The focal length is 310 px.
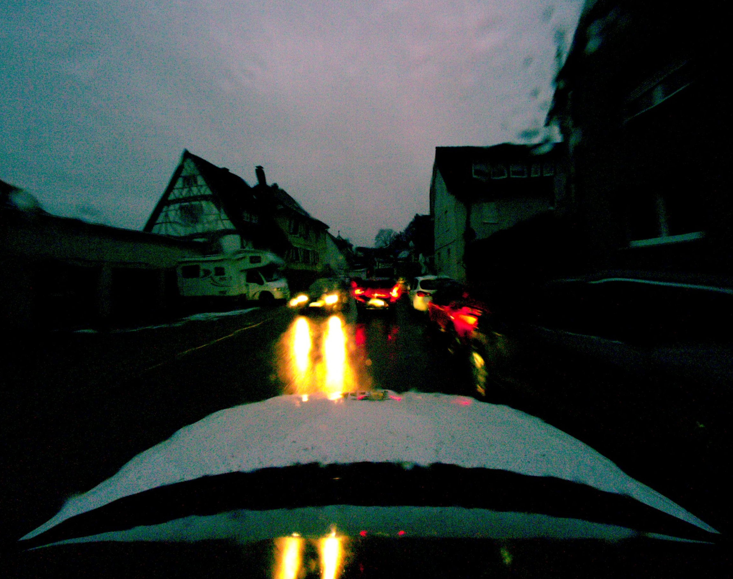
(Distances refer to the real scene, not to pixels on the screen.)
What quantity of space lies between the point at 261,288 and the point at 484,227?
1405 centimetres

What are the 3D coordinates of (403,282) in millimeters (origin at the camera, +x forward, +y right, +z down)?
(22092, 2620, -515)

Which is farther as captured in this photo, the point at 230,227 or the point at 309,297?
the point at 230,227

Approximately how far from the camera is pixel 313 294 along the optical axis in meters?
13.2

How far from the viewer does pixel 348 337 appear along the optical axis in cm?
772

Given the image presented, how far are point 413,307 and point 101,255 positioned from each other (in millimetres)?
13104

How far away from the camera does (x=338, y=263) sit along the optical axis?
5619cm

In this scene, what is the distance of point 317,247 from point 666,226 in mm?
32703

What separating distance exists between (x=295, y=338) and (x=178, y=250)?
1380 cm

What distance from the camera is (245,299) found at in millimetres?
16186

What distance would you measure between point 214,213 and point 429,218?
17765mm

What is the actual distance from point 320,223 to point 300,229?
4.76m

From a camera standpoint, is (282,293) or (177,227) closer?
(282,293)

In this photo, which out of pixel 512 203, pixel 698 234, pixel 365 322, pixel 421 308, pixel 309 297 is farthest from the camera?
pixel 512 203

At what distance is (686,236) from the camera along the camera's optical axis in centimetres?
596

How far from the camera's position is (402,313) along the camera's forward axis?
39.2 ft

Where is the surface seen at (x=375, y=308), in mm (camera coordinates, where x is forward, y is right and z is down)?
(11730, 341, 696)

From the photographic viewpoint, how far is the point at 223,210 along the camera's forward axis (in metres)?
22.0

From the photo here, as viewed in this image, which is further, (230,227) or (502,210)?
(230,227)

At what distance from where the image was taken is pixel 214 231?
22.2 m

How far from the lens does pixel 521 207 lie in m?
19.6

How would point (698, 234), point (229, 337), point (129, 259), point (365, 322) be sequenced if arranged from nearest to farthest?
point (698, 234) < point (229, 337) < point (365, 322) < point (129, 259)

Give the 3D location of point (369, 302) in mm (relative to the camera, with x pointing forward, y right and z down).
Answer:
(11698, 93, 468)
